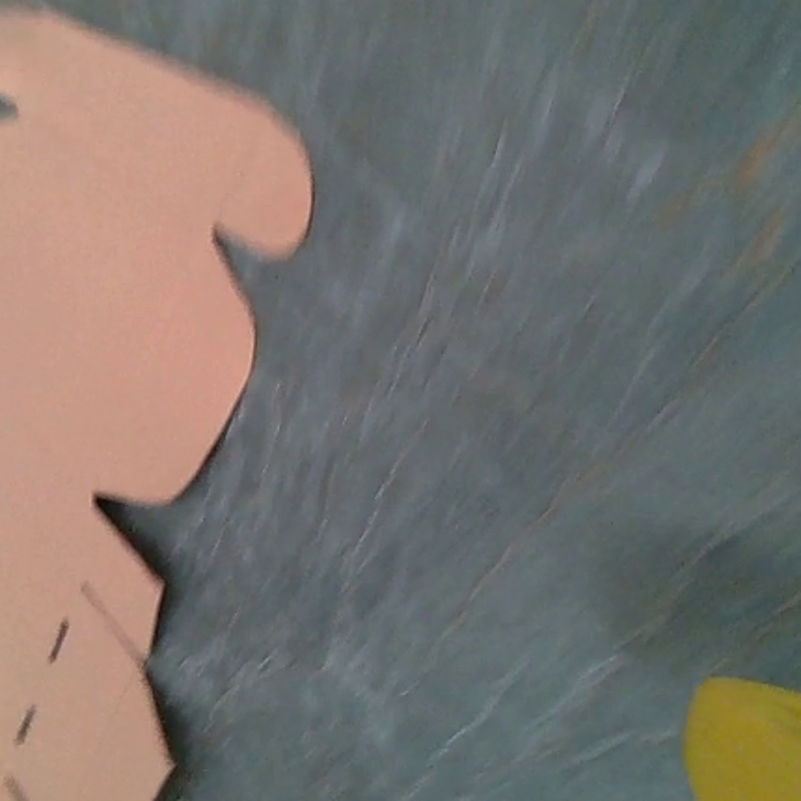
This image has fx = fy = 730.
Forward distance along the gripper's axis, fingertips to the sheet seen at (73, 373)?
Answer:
Close to 19.6 centimeters.
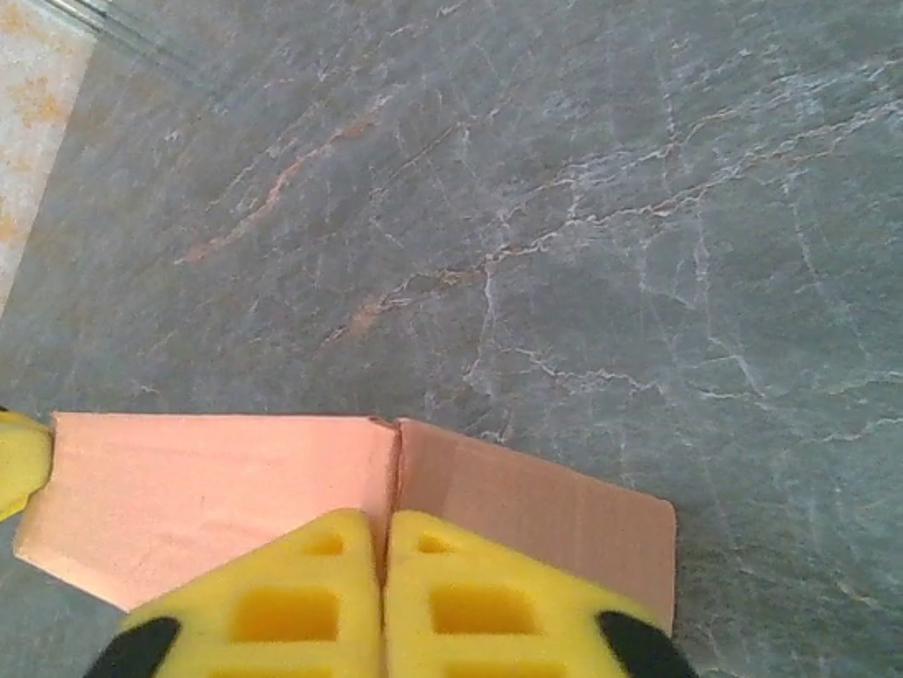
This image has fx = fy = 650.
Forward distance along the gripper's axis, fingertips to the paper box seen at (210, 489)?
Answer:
Close to 2.4 centimeters.
